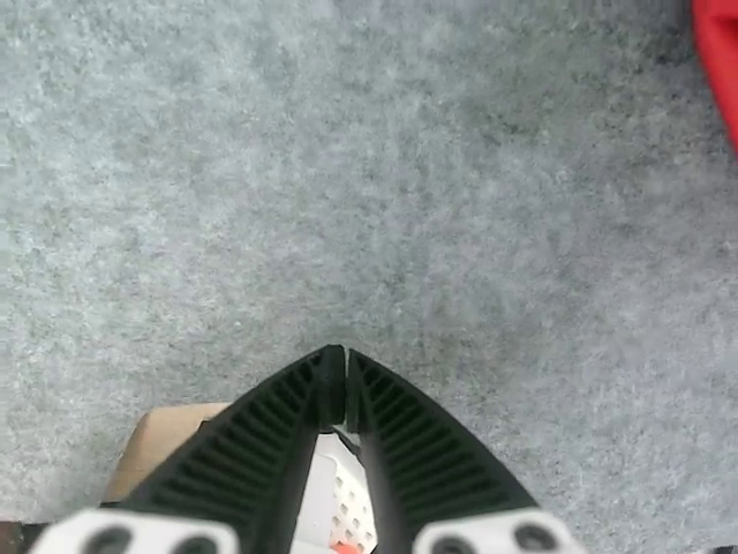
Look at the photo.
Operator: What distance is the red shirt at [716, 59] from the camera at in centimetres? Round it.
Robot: 17 cm
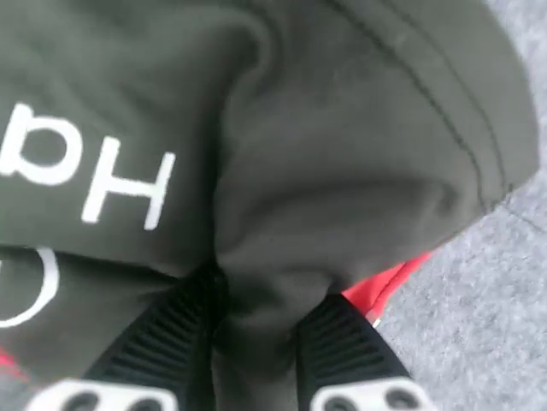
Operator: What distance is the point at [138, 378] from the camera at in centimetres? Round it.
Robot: 8 cm
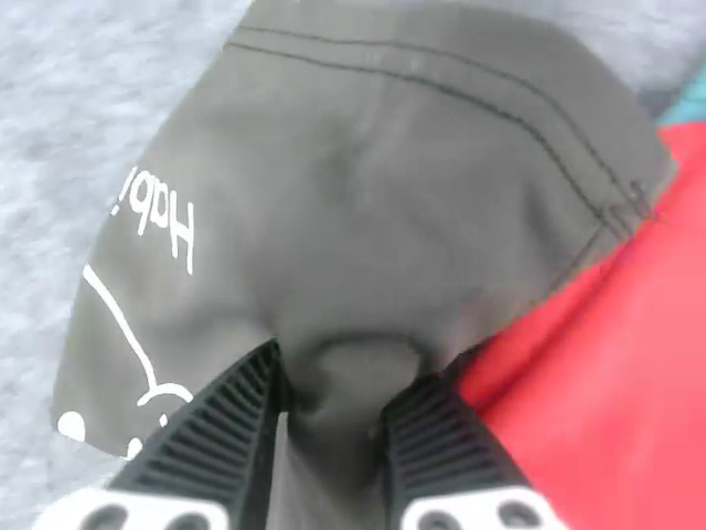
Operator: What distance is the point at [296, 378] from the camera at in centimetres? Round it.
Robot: 12 cm
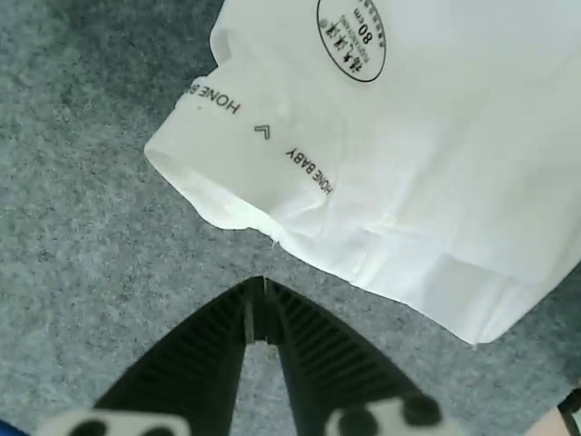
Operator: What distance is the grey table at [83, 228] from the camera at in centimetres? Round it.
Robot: 18 cm
